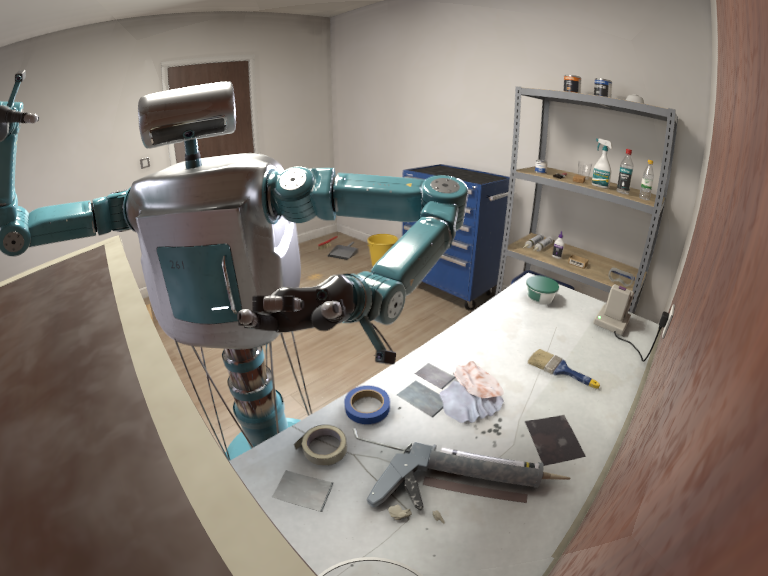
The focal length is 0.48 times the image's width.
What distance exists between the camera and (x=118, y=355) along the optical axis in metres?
0.194

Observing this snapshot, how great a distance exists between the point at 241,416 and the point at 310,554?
624 mm

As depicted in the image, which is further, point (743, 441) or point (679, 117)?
point (679, 117)

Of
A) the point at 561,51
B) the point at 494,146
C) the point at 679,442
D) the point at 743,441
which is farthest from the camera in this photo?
the point at 494,146

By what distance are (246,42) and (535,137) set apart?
2.672 metres

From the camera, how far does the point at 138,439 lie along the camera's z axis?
0.456 ft

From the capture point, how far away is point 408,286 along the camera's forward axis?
0.556 metres

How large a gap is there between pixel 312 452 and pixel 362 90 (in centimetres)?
339.3

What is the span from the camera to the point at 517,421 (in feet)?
2.670

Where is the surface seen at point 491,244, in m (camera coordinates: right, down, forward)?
(0.765, -0.310, 2.517)

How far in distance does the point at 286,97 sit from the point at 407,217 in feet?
10.610

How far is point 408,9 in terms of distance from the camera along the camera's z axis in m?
2.488

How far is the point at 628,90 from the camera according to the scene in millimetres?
1634

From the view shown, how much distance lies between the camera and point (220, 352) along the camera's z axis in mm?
2251

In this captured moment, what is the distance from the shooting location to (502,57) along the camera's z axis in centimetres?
214.4

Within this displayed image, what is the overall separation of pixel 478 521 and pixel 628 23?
2.544 metres

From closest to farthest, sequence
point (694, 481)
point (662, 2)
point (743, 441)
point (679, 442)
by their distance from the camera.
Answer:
point (743, 441) → point (694, 481) → point (679, 442) → point (662, 2)

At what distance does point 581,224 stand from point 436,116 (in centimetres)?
144.0

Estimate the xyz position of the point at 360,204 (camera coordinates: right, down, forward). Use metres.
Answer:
(-0.046, -0.164, 0.705)

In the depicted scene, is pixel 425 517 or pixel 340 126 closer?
pixel 425 517

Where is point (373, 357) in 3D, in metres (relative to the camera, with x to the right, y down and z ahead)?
(-0.065, 0.430, 2.235)

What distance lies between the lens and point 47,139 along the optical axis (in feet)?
5.982

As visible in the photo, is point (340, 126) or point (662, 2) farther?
point (340, 126)
